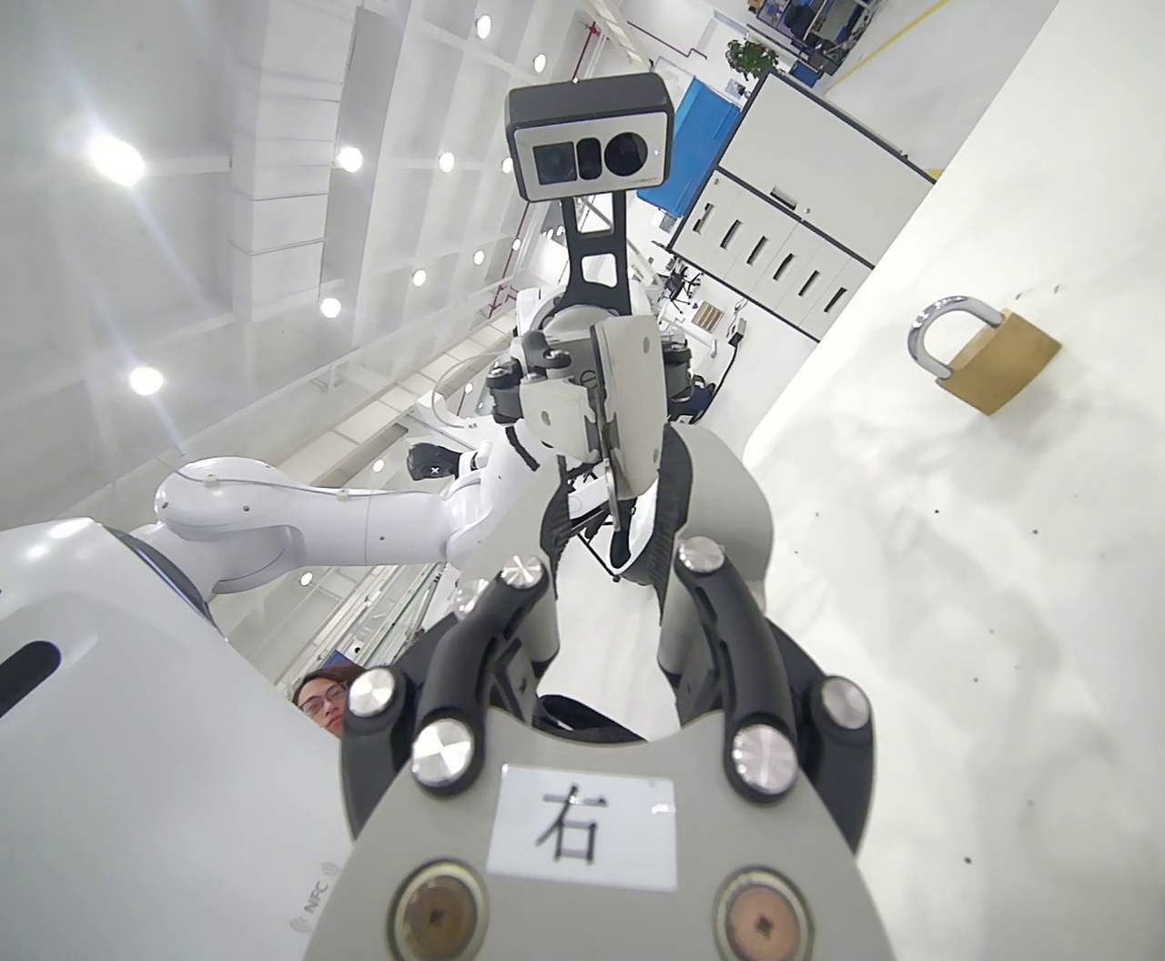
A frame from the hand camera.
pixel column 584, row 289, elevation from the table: 21.6 cm
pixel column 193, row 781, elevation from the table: 31.5 cm
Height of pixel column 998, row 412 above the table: 0.0 cm
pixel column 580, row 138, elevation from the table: 23.7 cm
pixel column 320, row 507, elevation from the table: 41.8 cm
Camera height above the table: 18.3 cm
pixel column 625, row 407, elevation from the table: 17.5 cm
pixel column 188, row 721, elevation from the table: 34.3 cm
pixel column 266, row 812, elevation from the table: 26.5 cm
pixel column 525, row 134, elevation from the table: 25.7 cm
